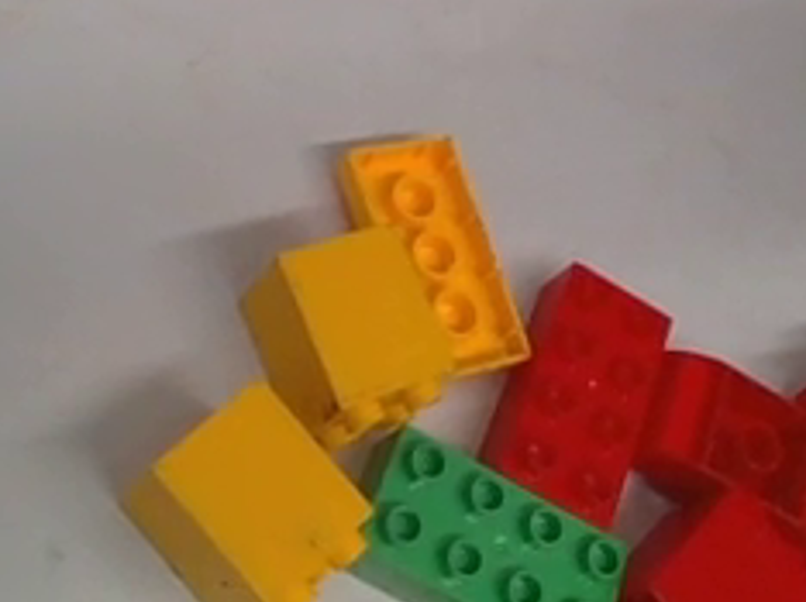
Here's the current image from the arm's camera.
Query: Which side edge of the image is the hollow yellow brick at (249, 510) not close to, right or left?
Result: right
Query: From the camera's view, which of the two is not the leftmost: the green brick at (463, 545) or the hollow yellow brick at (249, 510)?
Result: the green brick
